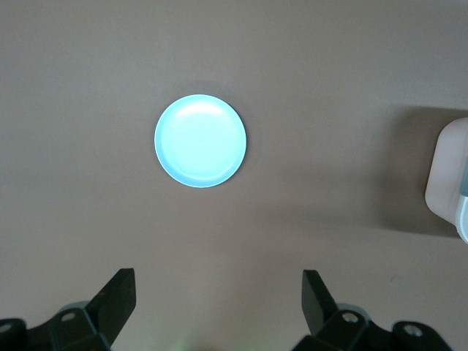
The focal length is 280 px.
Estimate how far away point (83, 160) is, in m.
0.604
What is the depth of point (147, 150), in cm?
59.3
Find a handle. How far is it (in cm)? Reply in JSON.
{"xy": [447, 183], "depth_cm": 49.2}
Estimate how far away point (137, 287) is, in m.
0.653
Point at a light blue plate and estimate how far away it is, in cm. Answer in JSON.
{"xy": [200, 140], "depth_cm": 57.9}
